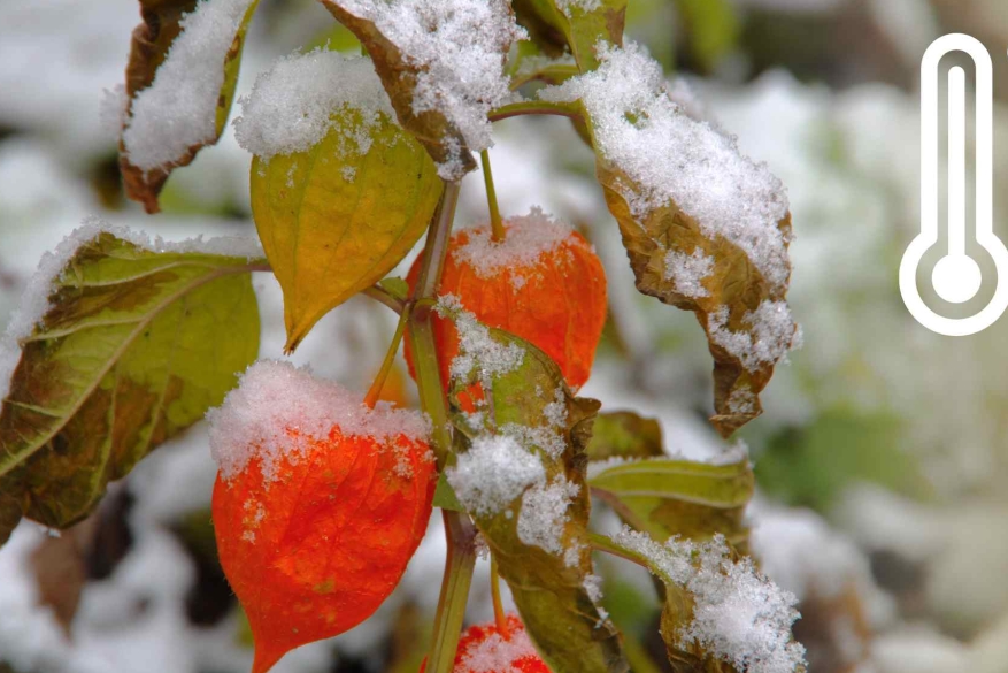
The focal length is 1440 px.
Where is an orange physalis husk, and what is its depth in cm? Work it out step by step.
Location: (524, 290)
Edges: (414, 266), (605, 308)
Apparent size = √((605 - 414)² + (308 - 266)²) = 196 px
Actual size ≈ 3.9 cm
Distance = focal length × actual size / apparent size = 1440 × 3.9 / 196 = 28.7 cm
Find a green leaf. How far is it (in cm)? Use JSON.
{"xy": [113, 376], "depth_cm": 30.3}
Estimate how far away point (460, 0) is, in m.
0.25
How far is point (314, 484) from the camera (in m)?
0.26
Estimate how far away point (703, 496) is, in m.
0.33
